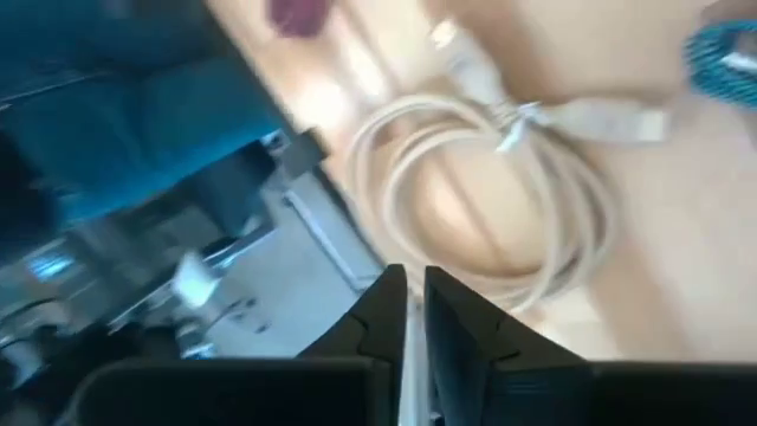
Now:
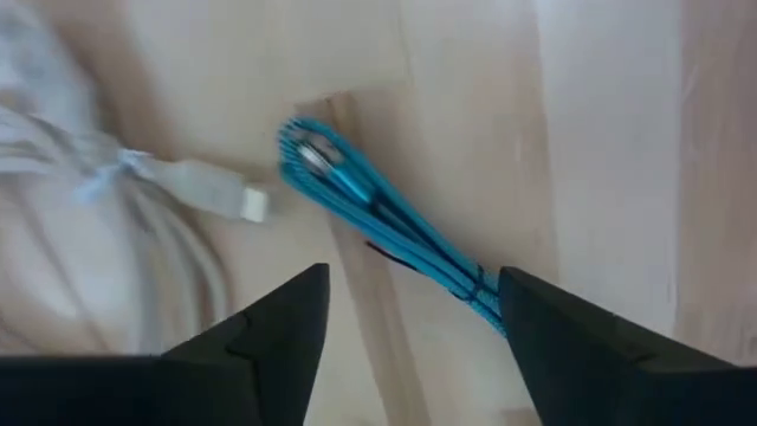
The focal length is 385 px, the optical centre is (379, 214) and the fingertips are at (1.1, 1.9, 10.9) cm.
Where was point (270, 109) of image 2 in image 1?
[665, 31]
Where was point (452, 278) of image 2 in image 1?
out of view
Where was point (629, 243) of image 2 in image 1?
out of view
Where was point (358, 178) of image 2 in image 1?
out of view
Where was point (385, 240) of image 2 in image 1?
out of view
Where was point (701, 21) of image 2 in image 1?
out of view
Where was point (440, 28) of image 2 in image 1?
out of view
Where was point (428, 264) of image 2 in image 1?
out of view
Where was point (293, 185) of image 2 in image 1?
[706, 93]
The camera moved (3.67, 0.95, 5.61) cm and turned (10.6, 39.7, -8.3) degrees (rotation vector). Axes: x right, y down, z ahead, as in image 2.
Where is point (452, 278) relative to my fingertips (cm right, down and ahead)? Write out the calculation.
Same point in image 1: out of view, so can't triangulate
Estimated depth ≈ 14.2 cm
Right of the camera = (x − centre x) × depth ÷ focal length = (452 − 379) × 14.2 ÷ 385 = 2.7 cm
Down from the camera = (y − centre y) × depth ÷ focal length = (278 − 214) × 14.2 ÷ 385 = 2.4 cm
From the fingertips = (right, down, depth) − fingertips = (2.7, 2.4, 14.2) − (1.1, 1.9, 10.9) = (1.6, 0.5, 3.3) cm
Between the fingers? no
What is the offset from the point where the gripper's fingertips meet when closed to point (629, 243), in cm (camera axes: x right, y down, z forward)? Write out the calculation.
Same point in image 1: out of view, so can't triangulate
Estimated depth ≈ 14.6 cm
Right of the camera = (x − centre x) × depth ÷ focal length = (629 − 379) × 14.6 ÷ 385 = 9.5 cm
Down from the camera = (y − centre y) × depth ÷ focal length = (243 − 214) × 14.6 ÷ 385 = 1.1 cm
From the fingertips = (right, down, depth) − fingertips = (9.5, 1.1, 14.6) − (1.1, 1.9, 10.9) = (8.4, -0.8, 3.7) cm
Between the fingers? no
